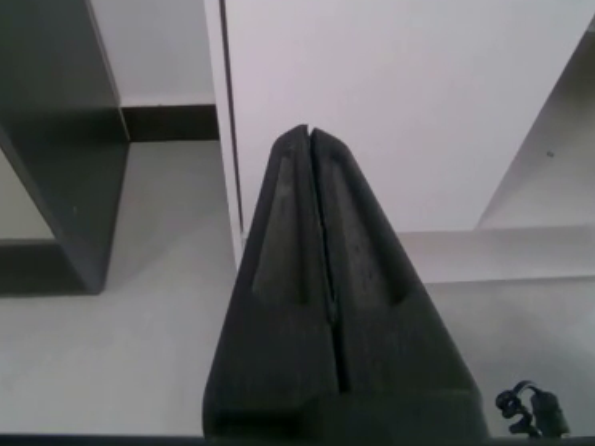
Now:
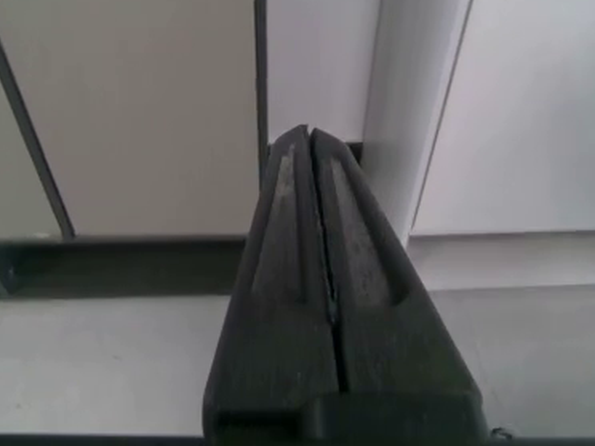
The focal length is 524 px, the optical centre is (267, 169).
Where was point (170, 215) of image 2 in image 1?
out of view
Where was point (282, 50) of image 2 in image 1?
out of view
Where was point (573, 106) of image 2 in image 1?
[407, 95]
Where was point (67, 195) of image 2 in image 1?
out of view
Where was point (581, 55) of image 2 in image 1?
[403, 30]
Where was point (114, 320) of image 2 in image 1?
out of view
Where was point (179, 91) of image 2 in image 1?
out of view
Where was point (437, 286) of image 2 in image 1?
hidden
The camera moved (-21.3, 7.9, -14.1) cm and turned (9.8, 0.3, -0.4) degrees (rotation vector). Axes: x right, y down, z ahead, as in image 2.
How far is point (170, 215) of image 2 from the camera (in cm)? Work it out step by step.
Match in image 1: out of view, so can't triangulate
Depth ≈ 62.5 cm
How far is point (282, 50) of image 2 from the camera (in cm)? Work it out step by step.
Match in image 1: out of view, so can't triangulate
Depth ≈ 77.3 cm
